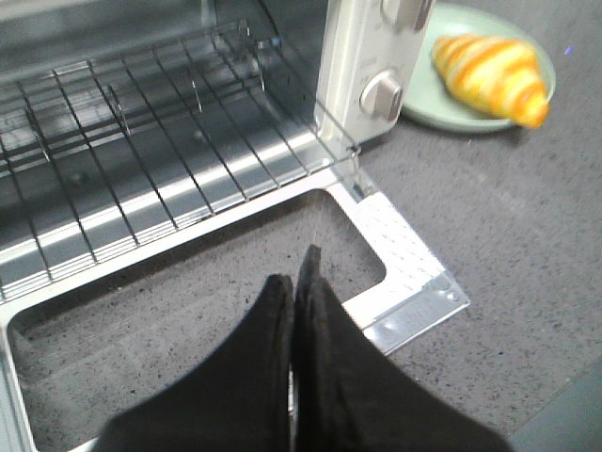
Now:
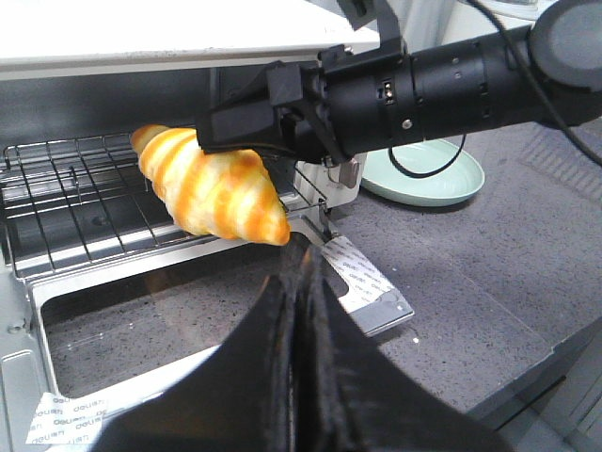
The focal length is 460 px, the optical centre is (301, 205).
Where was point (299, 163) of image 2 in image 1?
[321, 90]
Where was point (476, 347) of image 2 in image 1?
[541, 330]
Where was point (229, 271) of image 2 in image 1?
[240, 237]
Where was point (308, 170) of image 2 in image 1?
[332, 102]
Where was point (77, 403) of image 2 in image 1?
out of view
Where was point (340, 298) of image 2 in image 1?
[373, 289]
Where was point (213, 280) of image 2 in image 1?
[220, 251]
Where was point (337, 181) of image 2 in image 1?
[371, 111]
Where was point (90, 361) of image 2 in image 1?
[81, 375]
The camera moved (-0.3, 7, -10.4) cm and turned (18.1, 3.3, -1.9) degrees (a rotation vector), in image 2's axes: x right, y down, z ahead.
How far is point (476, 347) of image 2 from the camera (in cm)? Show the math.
Match in image 1: (541, 330)
Lens distortion: small
Without the rotation = (541, 330) rotated by (-18.1, -3.3, 1.9) degrees = (535, 509)
Shift in y = 509 - 347 = 162 px
Pixels from centre = 509 - 205 = 304 px
Depth = (focal length * move down - pixels from centre * move ahead) / shift = (460 * 7 - 304 * (-10.4)) / 162 = (3220 - (-3161.6)) / 162 = 6381.6 / 162 = 39.4 cm
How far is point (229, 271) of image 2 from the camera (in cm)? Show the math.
Match in image 1: (240, 237)
Lens distortion: small
Without the rotation = (240, 237) rotated by (-18.1, -3.3, 1.9) degrees = (203, 390)
Shift in y = 390 - 271 = 119 px
Pixels from centre = 390 - 205 = 185 px
Depth = (focal length * move down - pixels from centre * move ahead) / shift = (460 * 7 - 185 * (-10.4)) / 119 = (3220 - (-1924)) / 119 = 5144 / 119 = 43.2 cm
